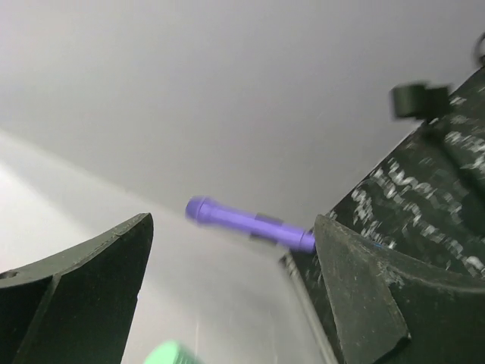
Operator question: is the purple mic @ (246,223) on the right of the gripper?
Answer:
Yes.
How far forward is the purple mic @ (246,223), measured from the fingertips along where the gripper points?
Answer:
Roughly 18.7 cm ahead of the tips.
